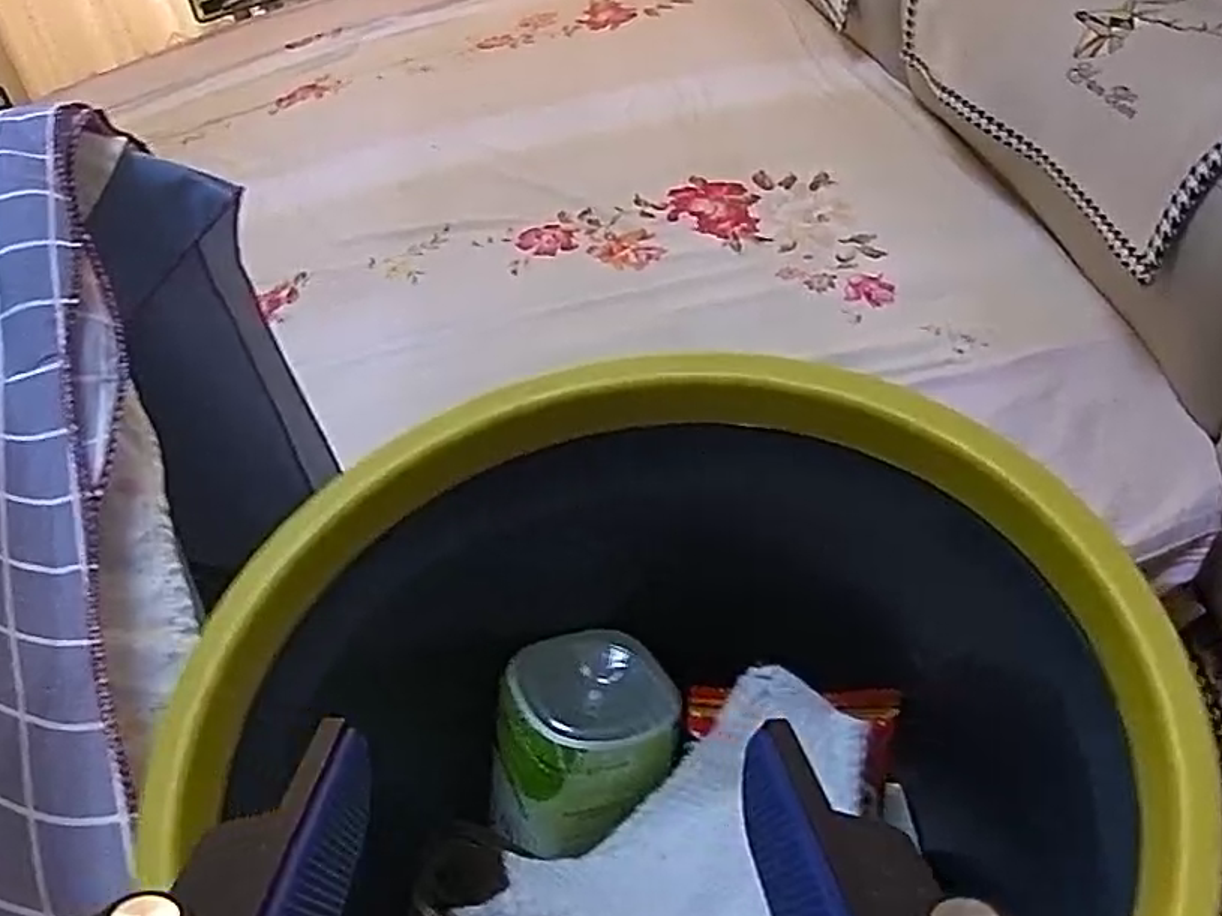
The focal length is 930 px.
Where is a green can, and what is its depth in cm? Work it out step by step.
Pixel: (590, 702)
Edges: (496, 740), (674, 750)
Apparent size = sqrt((674 - 496)^2 + (750 - 740)^2) = 178 px
True size: about 5.6 cm
Distance = focal length * true size / apparent size = 930 * 5.6 / 178 = 29.3 cm
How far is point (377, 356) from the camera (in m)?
1.016
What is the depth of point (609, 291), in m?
1.015
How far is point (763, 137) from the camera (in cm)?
117.6
